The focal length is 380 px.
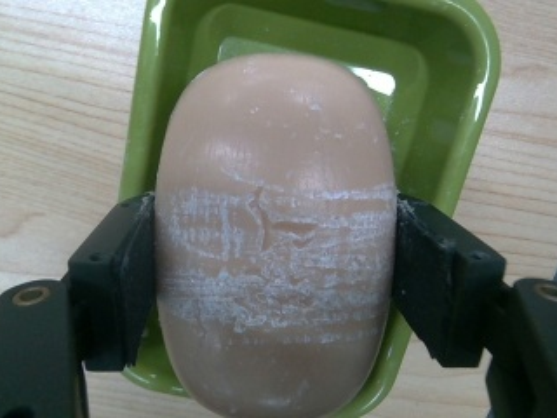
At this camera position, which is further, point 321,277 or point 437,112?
point 437,112

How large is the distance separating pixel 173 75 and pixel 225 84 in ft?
0.113

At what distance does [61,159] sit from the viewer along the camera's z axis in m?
0.128

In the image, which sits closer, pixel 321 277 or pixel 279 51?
pixel 321 277

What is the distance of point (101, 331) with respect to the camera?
0.066 m

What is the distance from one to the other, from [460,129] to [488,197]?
0.048 metres

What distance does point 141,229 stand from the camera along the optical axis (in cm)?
7.7

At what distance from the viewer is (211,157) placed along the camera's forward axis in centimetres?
7.3

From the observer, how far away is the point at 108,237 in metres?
0.071

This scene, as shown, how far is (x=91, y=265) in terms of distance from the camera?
62 millimetres

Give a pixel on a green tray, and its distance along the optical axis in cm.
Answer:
(455,112), 11.2 cm

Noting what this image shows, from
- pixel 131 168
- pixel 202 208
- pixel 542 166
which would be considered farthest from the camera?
pixel 542 166

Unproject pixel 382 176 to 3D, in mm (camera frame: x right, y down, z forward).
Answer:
(21, -7, 81)

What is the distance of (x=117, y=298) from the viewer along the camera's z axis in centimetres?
6.4

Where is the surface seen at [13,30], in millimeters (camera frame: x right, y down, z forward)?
(-89, -60, 119)

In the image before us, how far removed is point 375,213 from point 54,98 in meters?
0.113

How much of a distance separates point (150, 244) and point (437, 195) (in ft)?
0.264

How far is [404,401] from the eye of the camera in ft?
0.534
